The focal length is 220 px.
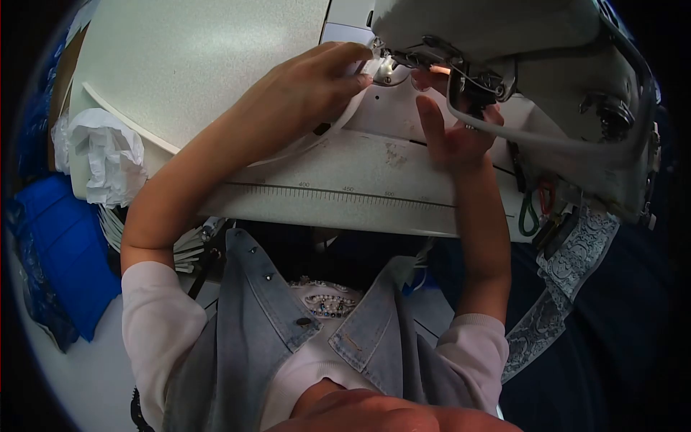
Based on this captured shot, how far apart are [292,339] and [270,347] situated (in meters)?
0.03

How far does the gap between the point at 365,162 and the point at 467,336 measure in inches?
9.56

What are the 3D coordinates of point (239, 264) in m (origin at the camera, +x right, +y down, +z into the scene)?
(-0.173, 0.078, 0.329)

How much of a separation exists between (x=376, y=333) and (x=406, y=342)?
0.05 m

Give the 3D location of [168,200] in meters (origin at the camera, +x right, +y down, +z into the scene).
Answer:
(-0.177, -0.016, 0.169)

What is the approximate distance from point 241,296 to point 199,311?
2.90 inches

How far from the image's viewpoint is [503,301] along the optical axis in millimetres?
244

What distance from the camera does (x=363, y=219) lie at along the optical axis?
0.27 metres

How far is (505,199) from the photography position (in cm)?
29.2

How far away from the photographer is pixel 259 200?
0.24 metres

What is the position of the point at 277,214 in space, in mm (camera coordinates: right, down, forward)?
(-79, -3, 254)

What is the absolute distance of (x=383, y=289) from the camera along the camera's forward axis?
0.28 meters

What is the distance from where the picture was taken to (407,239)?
0.51 m

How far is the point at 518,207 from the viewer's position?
29.6 centimetres

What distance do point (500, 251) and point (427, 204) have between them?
4.69 inches

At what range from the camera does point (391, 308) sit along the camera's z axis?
268 millimetres

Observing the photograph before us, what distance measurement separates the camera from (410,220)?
28.2 cm
